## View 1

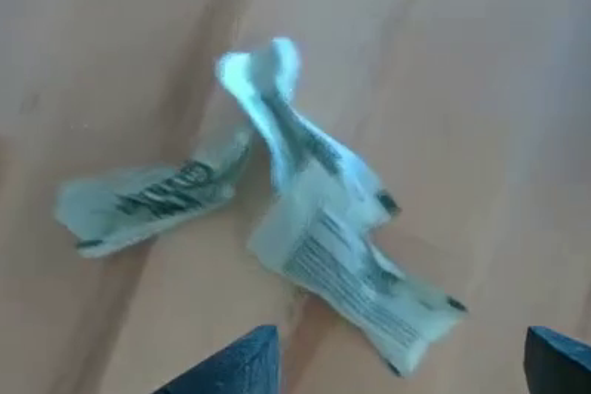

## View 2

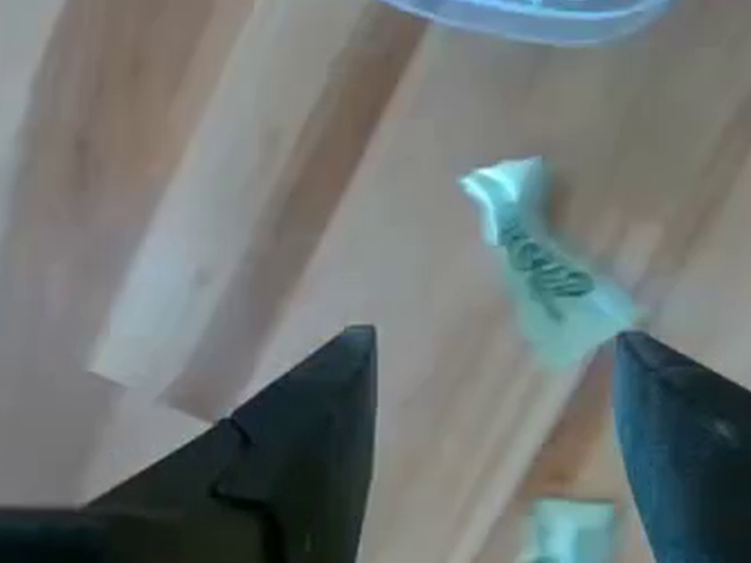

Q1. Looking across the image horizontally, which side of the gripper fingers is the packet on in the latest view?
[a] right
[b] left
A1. [a]

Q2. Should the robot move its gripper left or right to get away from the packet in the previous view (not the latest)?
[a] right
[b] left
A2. [a]

